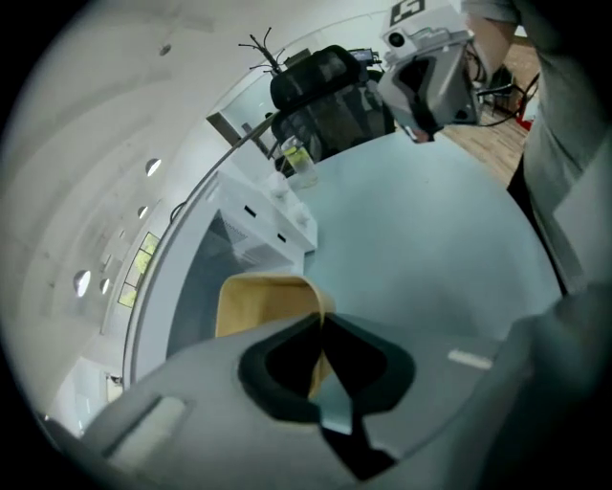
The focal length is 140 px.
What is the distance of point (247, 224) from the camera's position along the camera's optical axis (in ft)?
0.683

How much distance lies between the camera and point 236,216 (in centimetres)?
19.3

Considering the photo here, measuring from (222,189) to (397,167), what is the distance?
437 millimetres

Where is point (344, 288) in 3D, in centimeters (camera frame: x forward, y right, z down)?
(26.6, 6.2, 8.7)

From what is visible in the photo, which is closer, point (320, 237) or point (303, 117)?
point (320, 237)

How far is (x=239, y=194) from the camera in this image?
7.76 inches

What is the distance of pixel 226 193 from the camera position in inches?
7.06

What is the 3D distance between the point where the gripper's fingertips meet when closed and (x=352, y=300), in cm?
16.0

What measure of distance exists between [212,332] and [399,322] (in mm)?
415

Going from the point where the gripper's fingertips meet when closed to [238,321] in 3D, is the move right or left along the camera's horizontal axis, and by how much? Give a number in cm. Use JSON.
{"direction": "left", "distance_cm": 10.3}

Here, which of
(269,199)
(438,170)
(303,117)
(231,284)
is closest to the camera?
(231,284)

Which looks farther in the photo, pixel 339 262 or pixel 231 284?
pixel 339 262

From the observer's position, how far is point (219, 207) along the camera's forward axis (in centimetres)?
16.8

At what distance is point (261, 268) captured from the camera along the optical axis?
32.2cm

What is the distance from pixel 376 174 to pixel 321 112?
0.391 meters

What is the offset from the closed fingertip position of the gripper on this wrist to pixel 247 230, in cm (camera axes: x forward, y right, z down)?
(10.1, -10.8, -7.3)

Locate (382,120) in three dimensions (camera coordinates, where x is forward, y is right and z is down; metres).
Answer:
(0.456, 0.287, -0.509)

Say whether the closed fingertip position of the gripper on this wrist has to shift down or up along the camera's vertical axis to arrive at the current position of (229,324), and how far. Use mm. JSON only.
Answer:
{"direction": "down", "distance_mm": 52}

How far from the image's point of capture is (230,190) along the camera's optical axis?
0.612ft

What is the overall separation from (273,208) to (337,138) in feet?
1.768

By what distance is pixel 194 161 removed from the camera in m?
3.427

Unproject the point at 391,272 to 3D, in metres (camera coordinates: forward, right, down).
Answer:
(0.238, 0.141, 0.053)

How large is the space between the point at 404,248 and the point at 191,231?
0.326 m

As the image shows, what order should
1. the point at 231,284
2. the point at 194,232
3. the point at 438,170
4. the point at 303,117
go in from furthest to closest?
the point at 303,117 > the point at 438,170 > the point at 231,284 > the point at 194,232

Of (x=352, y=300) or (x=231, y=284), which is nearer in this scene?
(x=231, y=284)

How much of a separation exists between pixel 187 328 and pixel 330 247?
1.295 ft

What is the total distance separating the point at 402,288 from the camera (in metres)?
0.215
